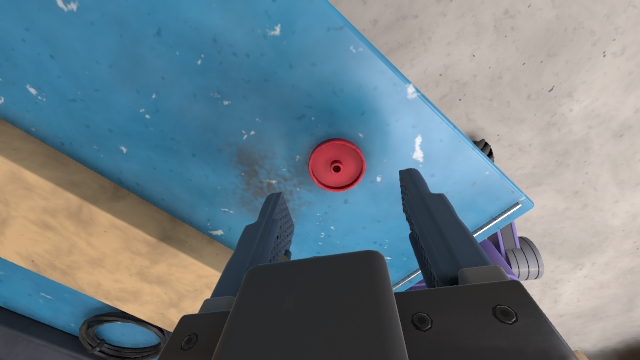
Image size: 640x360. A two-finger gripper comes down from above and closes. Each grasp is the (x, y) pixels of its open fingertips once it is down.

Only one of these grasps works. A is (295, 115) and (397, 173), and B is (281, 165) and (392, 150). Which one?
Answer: B

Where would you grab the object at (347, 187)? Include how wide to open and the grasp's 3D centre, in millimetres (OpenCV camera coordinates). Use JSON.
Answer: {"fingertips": [[294, 164], [379, 163]], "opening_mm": 63, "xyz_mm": [12, -12, 193]}

